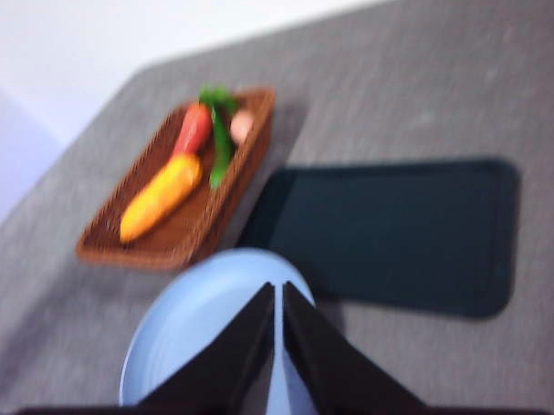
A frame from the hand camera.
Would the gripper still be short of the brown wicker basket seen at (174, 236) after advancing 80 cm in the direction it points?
no

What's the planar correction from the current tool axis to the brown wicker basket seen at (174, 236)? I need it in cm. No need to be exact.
left 13 cm, down 16 cm

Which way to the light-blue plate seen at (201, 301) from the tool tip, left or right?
left

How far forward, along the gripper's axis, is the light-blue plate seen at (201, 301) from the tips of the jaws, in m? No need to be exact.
around 0.26 m

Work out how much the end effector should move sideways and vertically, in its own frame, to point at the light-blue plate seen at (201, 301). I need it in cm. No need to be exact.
left 8 cm, down 19 cm

